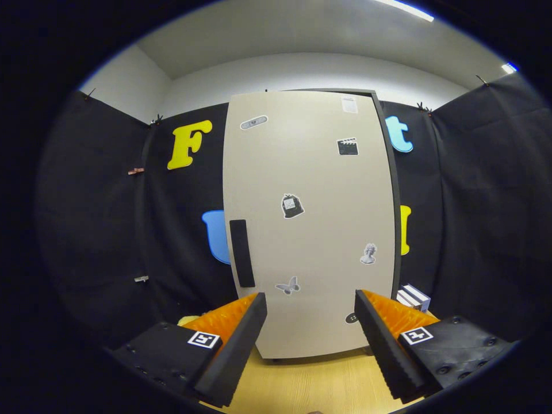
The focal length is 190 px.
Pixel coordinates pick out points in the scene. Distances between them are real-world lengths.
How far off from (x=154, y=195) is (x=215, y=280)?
0.612 m

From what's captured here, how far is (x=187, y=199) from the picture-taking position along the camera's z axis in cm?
87.6

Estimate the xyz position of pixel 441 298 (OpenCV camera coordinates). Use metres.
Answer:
(0.965, 0.645, 0.669)

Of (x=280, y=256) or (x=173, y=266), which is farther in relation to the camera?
(x=173, y=266)

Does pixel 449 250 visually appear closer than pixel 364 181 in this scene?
No

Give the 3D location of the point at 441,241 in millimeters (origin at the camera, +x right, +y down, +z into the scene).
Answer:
(942, 222, 758)

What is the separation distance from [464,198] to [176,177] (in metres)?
1.539

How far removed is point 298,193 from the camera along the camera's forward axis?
1.071 ft

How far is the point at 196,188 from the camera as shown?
0.872 meters

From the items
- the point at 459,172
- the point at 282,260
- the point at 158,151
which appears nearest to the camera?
the point at 282,260

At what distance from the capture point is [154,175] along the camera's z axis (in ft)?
2.982

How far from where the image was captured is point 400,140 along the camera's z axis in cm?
80.7

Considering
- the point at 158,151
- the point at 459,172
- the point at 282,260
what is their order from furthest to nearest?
1. the point at 158,151
2. the point at 459,172
3. the point at 282,260

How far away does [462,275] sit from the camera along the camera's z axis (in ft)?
1.862

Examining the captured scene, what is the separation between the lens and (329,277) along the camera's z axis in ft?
1.039

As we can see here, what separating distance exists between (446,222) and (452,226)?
0.046 metres

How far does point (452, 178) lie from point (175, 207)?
4.959 feet

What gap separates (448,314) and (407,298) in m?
0.712

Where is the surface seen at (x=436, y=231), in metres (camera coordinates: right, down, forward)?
(0.885, 0.151, 0.767)

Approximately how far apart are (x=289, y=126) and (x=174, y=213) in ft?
2.646

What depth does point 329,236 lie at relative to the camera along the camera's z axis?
32.1 cm

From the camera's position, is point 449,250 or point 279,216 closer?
point 279,216

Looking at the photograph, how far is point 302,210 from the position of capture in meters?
0.325
